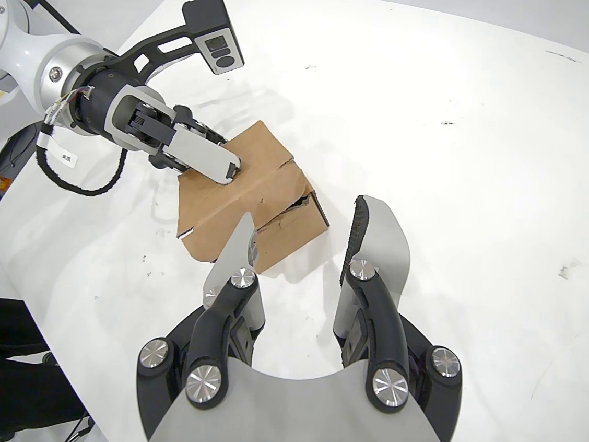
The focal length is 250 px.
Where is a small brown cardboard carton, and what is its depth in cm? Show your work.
Pixel: (270, 186)
Endpoints: (185, 245), (300, 170)
Size in the image = √((300 − 185)² + (245 − 170)²) = 137 px
Physical size ≈ 8.5 cm
Depth = focal length × physical size / size in the image = 250 × 8.5 / 137 = 15.5 cm
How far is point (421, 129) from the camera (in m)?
0.246
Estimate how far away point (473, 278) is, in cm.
19.5
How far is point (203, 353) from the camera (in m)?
0.063
